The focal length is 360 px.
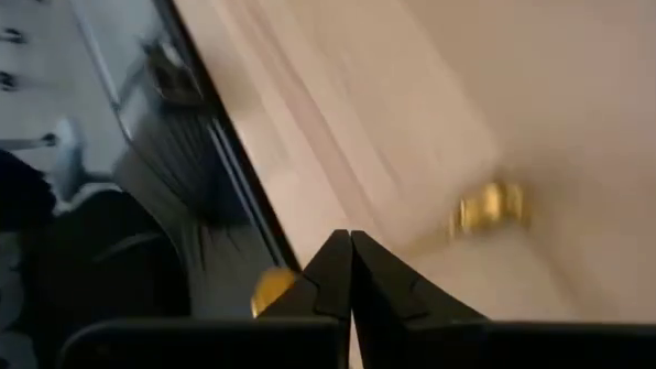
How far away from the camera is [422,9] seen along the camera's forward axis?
0.726 ft

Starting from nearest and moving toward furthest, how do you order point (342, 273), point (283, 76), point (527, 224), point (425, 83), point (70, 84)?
point (342, 273)
point (527, 224)
point (425, 83)
point (283, 76)
point (70, 84)

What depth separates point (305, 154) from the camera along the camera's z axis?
0.947ft

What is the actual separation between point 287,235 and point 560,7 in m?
0.239

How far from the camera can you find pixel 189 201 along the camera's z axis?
0.796 metres

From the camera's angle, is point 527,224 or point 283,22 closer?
point 527,224

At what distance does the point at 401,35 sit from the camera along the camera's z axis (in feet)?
0.757

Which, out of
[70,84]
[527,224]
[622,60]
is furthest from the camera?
[70,84]

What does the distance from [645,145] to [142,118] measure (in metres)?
0.862

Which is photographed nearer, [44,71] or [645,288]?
[645,288]

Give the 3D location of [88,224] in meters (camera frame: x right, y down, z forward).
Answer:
(-0.492, 0.082, 0.716)

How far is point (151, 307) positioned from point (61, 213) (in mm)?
312

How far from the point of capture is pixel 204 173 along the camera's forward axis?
803 millimetres

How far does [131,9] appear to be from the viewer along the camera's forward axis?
6.458ft

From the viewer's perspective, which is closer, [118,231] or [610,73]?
[610,73]

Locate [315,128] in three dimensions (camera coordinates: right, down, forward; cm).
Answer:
(-1.0, -4.4, 28.0)

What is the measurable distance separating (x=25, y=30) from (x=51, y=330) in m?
3.658

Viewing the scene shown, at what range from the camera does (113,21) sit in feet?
6.913

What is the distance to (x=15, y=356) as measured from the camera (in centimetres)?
55.1

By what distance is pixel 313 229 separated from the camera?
0.292 m

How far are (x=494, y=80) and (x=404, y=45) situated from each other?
61 mm

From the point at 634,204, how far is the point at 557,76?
2.80 inches

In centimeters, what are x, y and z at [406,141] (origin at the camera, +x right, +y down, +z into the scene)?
(5.1, -2.8, 23.6)
